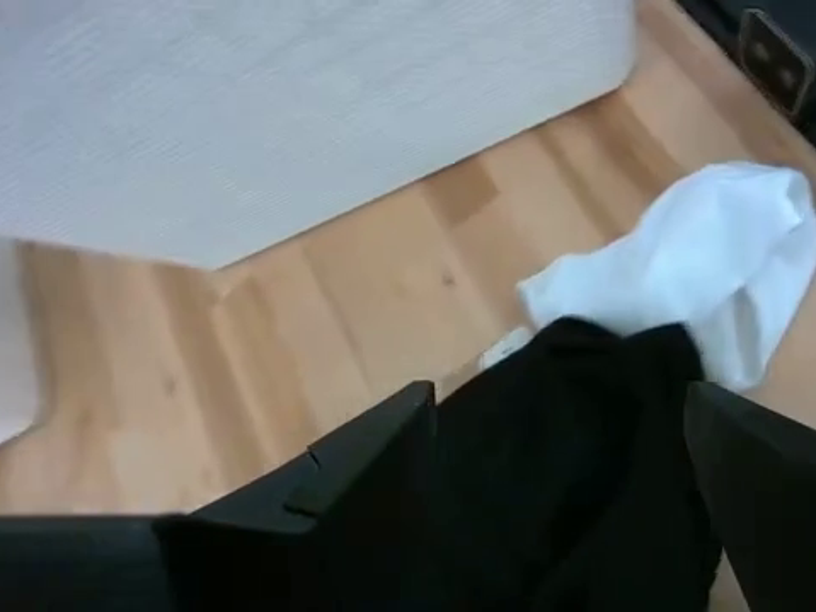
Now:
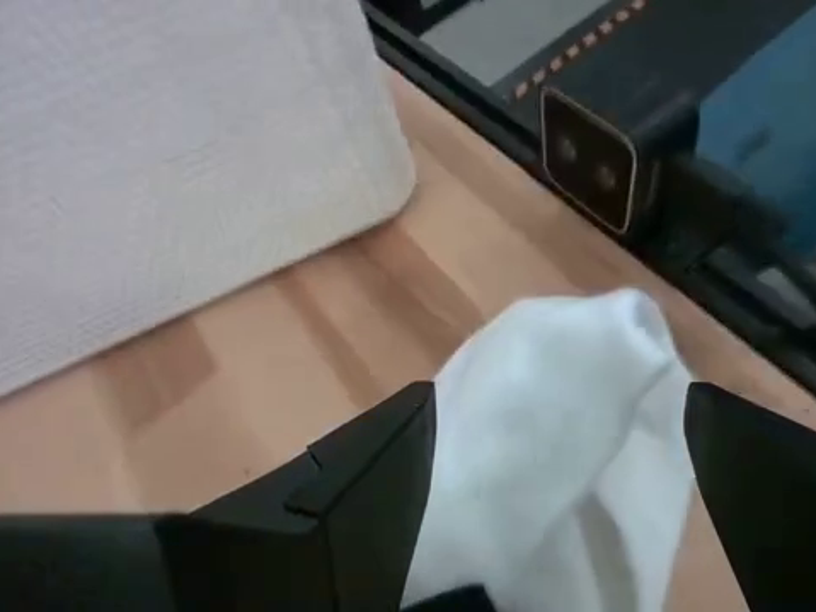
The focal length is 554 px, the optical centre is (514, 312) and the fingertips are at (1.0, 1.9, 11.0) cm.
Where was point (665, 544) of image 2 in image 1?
[782, 320]
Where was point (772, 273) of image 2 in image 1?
out of view
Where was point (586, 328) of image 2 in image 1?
[751, 196]
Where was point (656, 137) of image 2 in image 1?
out of view
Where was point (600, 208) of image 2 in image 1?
[778, 97]
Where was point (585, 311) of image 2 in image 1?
[753, 183]
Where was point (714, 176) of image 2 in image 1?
out of view
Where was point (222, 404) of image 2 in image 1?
[505, 216]
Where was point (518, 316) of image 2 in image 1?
[705, 182]
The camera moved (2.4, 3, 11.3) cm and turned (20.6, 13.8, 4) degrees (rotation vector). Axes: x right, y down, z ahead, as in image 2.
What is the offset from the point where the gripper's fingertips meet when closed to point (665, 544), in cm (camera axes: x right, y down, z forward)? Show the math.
In image 1: (782, 320)
Lens distortion: small
With the camera's turn undone = (782, 320) rotated by (-20.6, -13.8, -4) degrees = (649, 506)
Disparity in y = 506 - 544 = -38 px
Pixels from centre = 506 - 312 = 194 px
Depth = (focal length * move down - pixels from centre * move ahead) / disparity = (554 * 3 - 194 * 11.3) / (-38) = (1662 - 2192.2) / (-38) = -530.2 / (-38) = 14.0 cm
Right of the camera = (x - centre x) * depth / focal length = (665 - 514) * 14.0 / 554 = 3.8 cm
Down from the camera = (y - centre y) * depth / focal length = (544 - 312) * 14.0 / 554 = 5.9 cm
Offset = (right, down, depth) - fingertips = (3.8, 5.9, 14.0) - (1.0, 1.9, 11.0) = (2.8, 4.0, 3.0) cm
Between the fingers? no
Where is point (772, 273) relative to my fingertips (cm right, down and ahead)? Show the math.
In image 1: out of view, so can't triangulate
Depth ≈ 18.1 cm
Right of the camera = (x - centre x) * depth / focal length = (772 - 514) * 18.1 / 554 = 8.4 cm
Down from the camera = (y - centre y) * depth / focal length = (273 - 312) * 18.1 / 554 = -1.3 cm
Offset = (right, down, depth) - fingertips = (8.4, -1.3, 18.1) - (1.0, 1.9, 11.0) = (7.4, -3.2, 7.1) cm
Between the fingers? no
